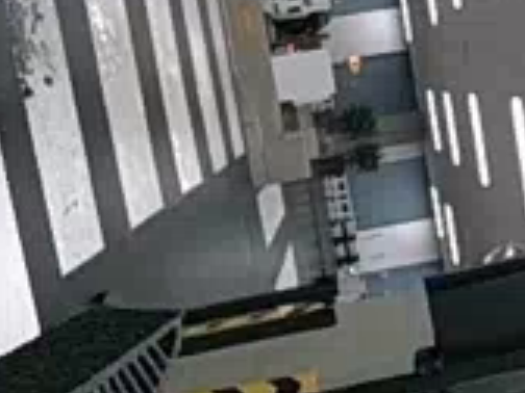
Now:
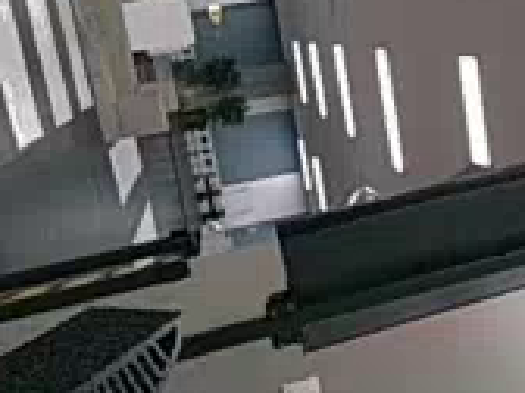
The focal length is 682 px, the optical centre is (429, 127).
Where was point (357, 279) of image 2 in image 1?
[508, 338]
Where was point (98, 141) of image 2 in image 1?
[248, 187]
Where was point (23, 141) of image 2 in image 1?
[186, 187]
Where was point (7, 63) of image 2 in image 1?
[175, 116]
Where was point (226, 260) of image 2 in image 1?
[371, 310]
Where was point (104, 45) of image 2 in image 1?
[255, 96]
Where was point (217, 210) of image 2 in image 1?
[352, 255]
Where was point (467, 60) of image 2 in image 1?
out of view
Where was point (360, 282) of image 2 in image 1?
[511, 342]
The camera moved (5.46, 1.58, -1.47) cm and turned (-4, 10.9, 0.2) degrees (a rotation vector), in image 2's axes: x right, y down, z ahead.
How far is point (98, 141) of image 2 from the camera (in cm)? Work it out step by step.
In image 1: (248, 187)
Lens distortion: small
With the camera's turn undone = (248, 187) rotated by (4, -10.9, -0.2) degrees = (101, 143)
Disparity in x = 101 − 98 = 3 px, too small to triangulate
Estimated depth ≈ 586.5 cm
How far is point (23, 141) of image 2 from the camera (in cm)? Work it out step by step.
In image 1: (186, 187)
Lens distortion: small
With the camera's turn undone = (186, 187) rotated by (4, -10.9, -0.2) degrees = (29, 144)
Disparity in x = 29 − 23 = 6 px, too small to triangulate
Estimated depth ≈ 375.6 cm
